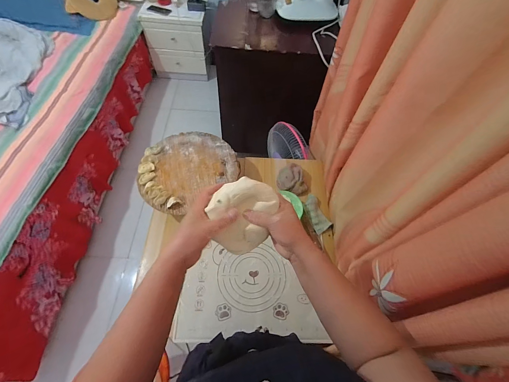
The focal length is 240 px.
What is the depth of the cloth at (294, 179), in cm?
102.7
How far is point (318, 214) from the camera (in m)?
0.942
